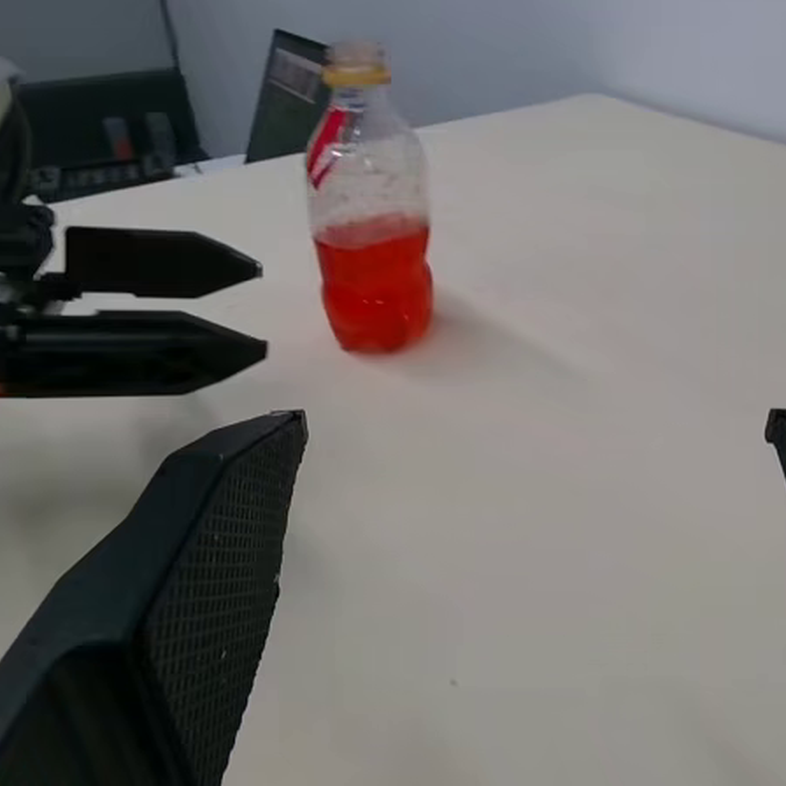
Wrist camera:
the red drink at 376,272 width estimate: 57 millimeters
